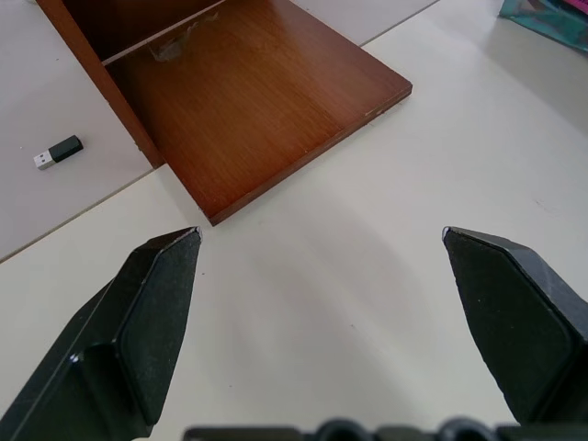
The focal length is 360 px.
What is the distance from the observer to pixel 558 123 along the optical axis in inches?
9.38

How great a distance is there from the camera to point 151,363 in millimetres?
69

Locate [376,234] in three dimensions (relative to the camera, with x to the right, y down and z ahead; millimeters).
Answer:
(48, 8, 213)

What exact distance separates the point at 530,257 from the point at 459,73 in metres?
0.24

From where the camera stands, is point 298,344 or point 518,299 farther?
point 298,344

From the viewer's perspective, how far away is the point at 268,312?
0.20 metres

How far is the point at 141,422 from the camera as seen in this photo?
0.07 m

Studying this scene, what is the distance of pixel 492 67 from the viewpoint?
0.876ft

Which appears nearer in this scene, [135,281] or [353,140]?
[135,281]

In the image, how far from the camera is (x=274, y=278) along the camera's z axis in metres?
0.21

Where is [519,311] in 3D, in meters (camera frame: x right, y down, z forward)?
(0.044, 0.018, 0.071)

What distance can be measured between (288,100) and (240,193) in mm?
83

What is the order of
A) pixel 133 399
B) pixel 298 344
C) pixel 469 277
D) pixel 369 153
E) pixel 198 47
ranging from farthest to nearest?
pixel 198 47 → pixel 369 153 → pixel 298 344 → pixel 469 277 → pixel 133 399

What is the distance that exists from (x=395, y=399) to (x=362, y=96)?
0.19 meters

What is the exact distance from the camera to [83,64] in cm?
17.7

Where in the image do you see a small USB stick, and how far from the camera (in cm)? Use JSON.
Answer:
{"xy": [59, 152], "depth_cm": 26.5}

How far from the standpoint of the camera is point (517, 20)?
286 millimetres

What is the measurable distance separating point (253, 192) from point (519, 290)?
0.18 meters
